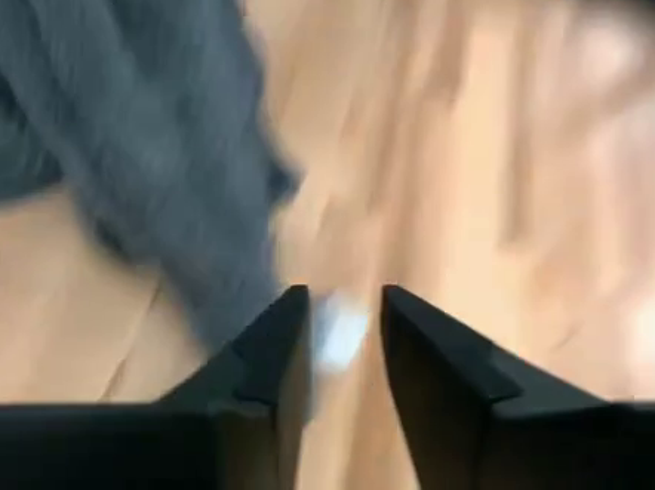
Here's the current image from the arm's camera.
I'm aiming for the cloth at (x=33, y=73): left or right from here? Answer: left
Forward gap along the approach axis between gripper tips and the cloth at (x=33, y=73) (cm)? Answer: 12.2 centimetres
